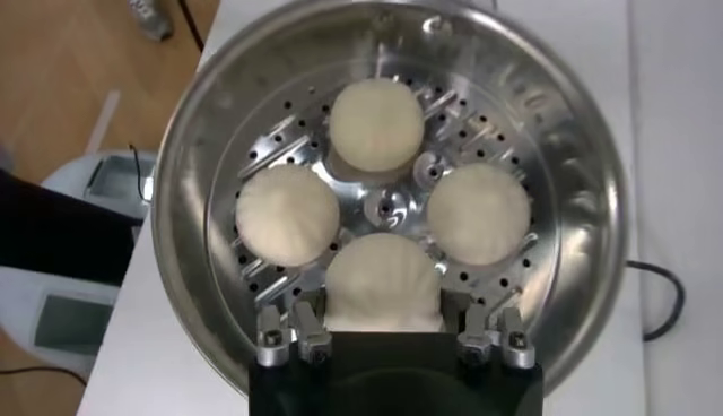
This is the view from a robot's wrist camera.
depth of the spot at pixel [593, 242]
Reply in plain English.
Measured from the camera, the spot at pixel [593, 242] is 22.7 centimetres away.
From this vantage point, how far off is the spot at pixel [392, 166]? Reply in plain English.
The spot at pixel [392, 166] lies at roughly 29.4 centimetres from the camera.
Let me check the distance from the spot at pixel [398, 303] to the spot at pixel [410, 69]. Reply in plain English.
The vector from the spot at pixel [398, 303] to the spot at pixel [410, 69] has a length of 21.4 centimetres.
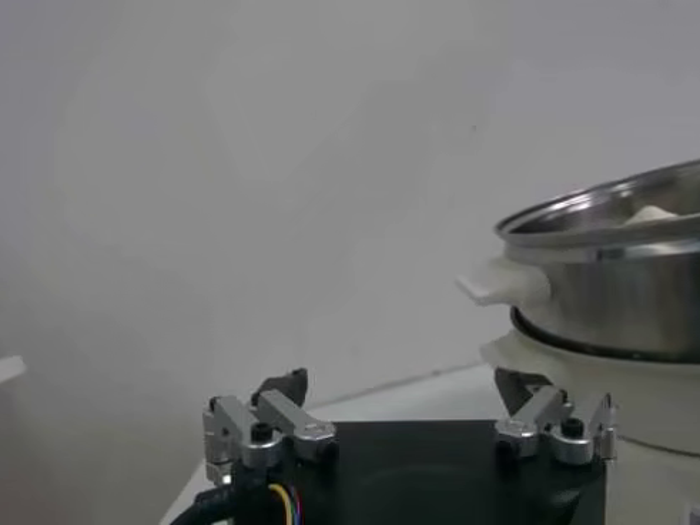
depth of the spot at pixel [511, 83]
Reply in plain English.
Measured from the camera, the spot at pixel [511, 83] is 61.0 centimetres away.
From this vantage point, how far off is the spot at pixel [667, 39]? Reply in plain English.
The spot at pixel [667, 39] lies at roughly 58.7 centimetres from the camera.
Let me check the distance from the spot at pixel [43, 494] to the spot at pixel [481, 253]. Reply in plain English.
The vector from the spot at pixel [43, 494] to the spot at pixel [481, 253] has a length of 77.2 centimetres.
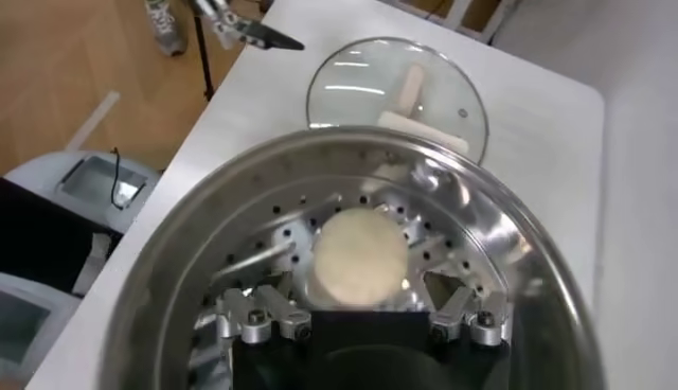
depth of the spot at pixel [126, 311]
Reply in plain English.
Measured from the camera, the spot at pixel [126, 311] is 20.0 centimetres away.
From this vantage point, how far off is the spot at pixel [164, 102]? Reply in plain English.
The spot at pixel [164, 102] lies at roughly 132.5 centimetres from the camera.
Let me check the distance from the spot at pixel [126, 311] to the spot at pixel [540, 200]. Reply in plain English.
The vector from the spot at pixel [126, 311] to the spot at pixel [540, 200] has a length of 53.5 centimetres.
